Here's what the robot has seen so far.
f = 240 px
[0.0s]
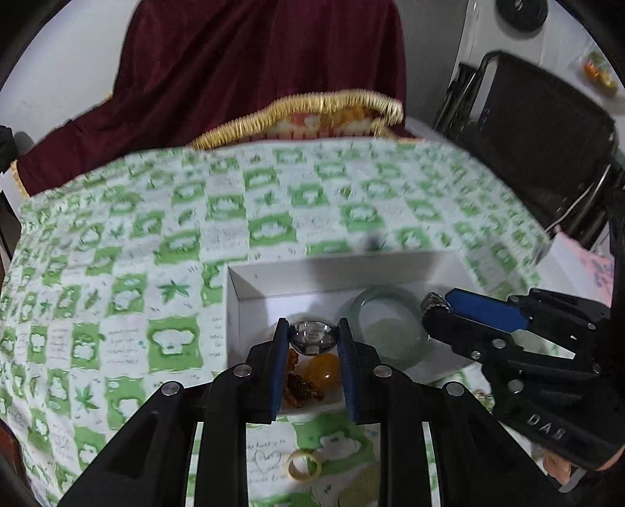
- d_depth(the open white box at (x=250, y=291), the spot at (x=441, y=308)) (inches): 2.1
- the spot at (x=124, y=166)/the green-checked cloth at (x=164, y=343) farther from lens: spot at (x=124, y=166)
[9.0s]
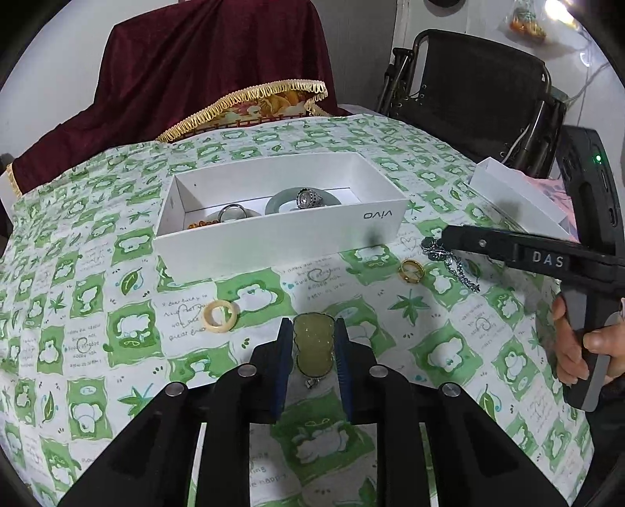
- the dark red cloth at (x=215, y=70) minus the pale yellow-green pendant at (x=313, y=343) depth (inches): 6.5
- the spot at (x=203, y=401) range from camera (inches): 2.6
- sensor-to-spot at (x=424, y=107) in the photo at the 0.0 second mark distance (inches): 25.7
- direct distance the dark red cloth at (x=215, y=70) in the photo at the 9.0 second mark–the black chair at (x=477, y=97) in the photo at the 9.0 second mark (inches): 27.7
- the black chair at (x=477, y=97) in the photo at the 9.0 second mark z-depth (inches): 18.1
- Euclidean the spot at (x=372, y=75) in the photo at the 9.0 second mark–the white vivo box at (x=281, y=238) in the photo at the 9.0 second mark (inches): 37.0
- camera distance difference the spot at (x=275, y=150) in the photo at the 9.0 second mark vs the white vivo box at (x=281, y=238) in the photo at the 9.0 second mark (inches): 6.3
